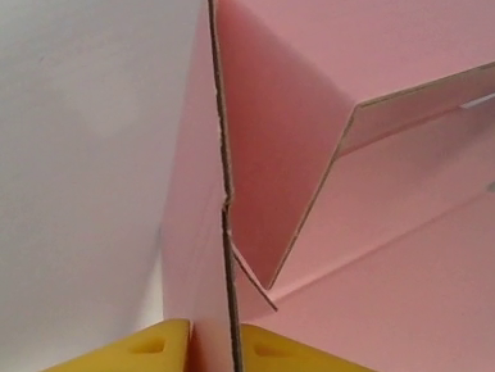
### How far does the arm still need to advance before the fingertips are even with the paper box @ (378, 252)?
~9.6 centimeters

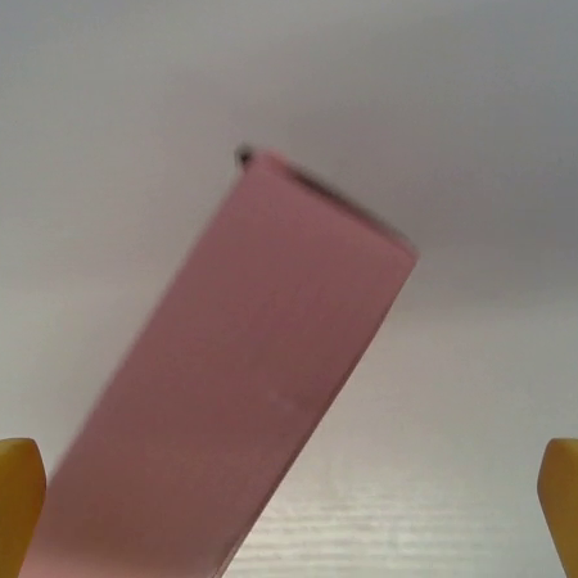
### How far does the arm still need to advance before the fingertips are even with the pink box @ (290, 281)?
~2.6 centimeters

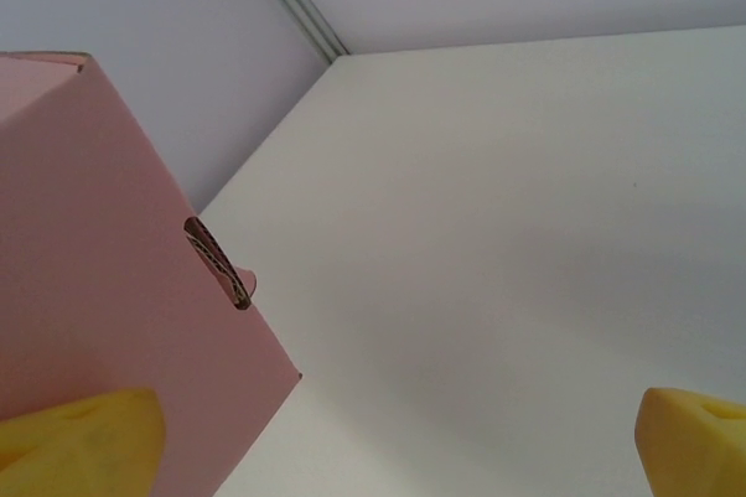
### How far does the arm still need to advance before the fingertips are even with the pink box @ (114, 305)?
~1.0 centimeters

